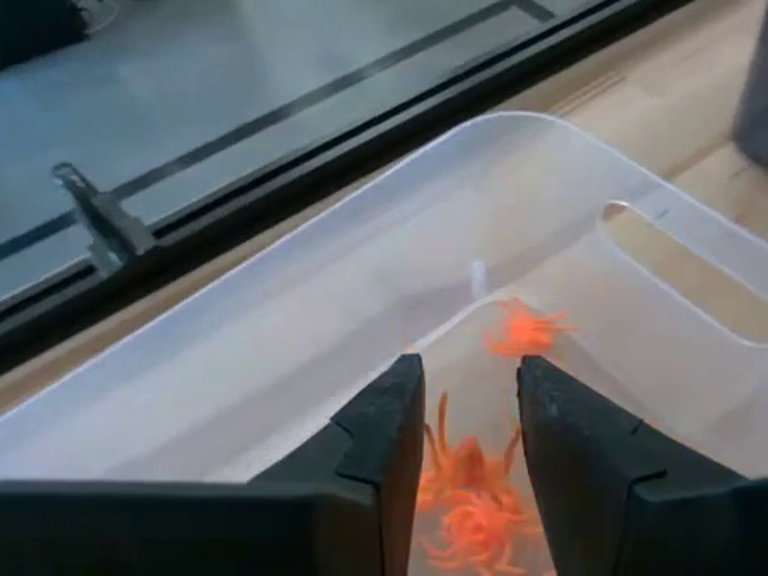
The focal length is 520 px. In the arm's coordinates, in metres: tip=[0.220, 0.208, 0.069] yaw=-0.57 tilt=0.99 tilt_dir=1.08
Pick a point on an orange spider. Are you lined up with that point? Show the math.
Orange spider: pixel (530, 328)
Going straight down, the gripper lands at: (489, 491)
Error right in the picture ≈ 0.021 m
Error up in the picture ≈ 0.062 m
Picture right, in the arm's axes = (cos(yaw), sin(yaw)) = (cos(-0.57), sin(-0.57)) = (0.842, -0.540)
Picture up, in the arm's axes = (-sin(yaw), cos(yaw)) = (0.540, 0.842)
Move = error right × picture right + error up × picture up = 0.021 × (0.842, -0.540) + 0.062 × (0.540, 0.842) = (0.051, 0.041) m
New position = tip + move = (0.220, 0.208) + (0.051, 0.041) = (0.271, 0.249) m
Distance to move = √(0.051² + 0.041²) = 0.065 m
Lined up (within 0.02 m)? 0.065 ≥ 0.02, so no
